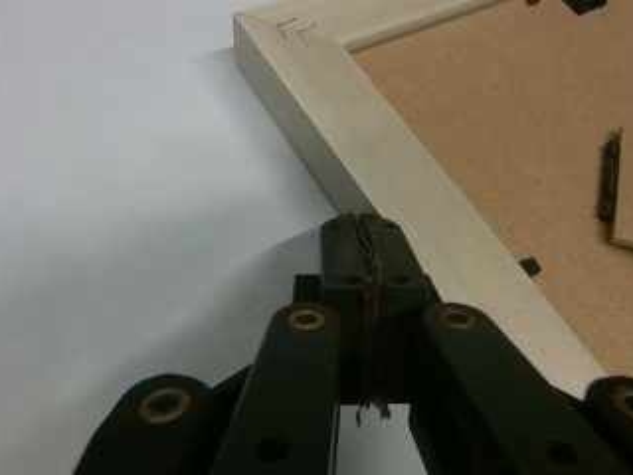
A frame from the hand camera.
Input: Next: depth of pixel (507, 141) minus depth of pixel (242, 284).
Output: 3 centimetres
Input: Which is nearer to the camera, would you say: pixel (402, 246) or pixel (113, 317)?
Options: pixel (113, 317) | pixel (402, 246)
Output: pixel (402, 246)
Input: Straight-line distance, pixel (113, 113) to pixel (244, 222)?
Options: 7 centimetres | 5 centimetres | 3 centimetres
Output: 7 centimetres
Input: Let me know the depth of pixel (244, 222).
Options: 9 centimetres | 16 centimetres
Output: 16 centimetres
Input: Estimate depth: pixel (113, 113).
Options: 18 centimetres | 30 centimetres | 10 centimetres
Output: 18 centimetres
Input: Is pixel (139, 187) in excess of 9 centimetres from the lens?
Options: Yes | No
Output: Yes
